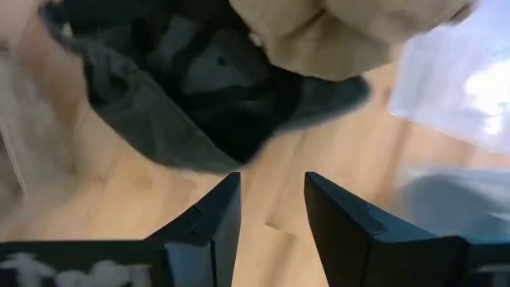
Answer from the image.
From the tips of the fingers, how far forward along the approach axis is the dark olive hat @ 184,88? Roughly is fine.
7 inches from the fingertips.

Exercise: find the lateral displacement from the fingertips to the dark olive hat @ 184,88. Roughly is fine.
Just about 3 inches to the left.

